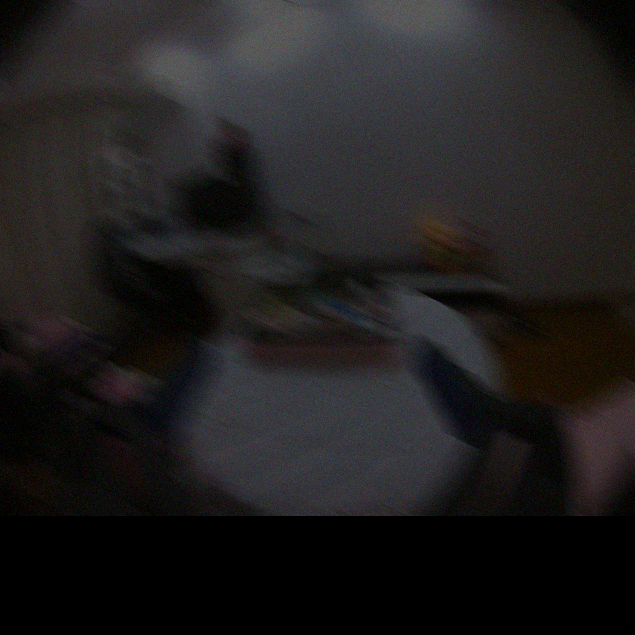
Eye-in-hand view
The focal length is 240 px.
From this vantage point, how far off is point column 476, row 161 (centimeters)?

The depth is 115.7 centimeters.

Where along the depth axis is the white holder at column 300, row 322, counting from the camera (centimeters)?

Roughly 47.4 centimeters from the viewpoint.

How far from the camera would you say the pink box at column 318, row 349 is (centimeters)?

41.3 centimeters, roughly.

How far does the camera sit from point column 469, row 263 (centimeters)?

About 122.6 centimeters.

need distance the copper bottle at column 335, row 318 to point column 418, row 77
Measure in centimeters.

They're about 156.3 centimeters apart.

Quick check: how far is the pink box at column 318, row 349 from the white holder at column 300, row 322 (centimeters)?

7.9 centimeters or so.

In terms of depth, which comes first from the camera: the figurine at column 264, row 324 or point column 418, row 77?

The figurine at column 264, row 324, it seems.

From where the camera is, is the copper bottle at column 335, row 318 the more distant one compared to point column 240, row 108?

no

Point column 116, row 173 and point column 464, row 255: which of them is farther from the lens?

That would be point column 116, row 173.

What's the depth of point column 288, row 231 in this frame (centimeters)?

Somewhere near 178.5 centimeters.

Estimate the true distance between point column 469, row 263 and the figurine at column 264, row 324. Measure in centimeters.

I'd say 126.9 centimeters.

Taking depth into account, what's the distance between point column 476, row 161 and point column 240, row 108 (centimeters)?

170.6 centimeters

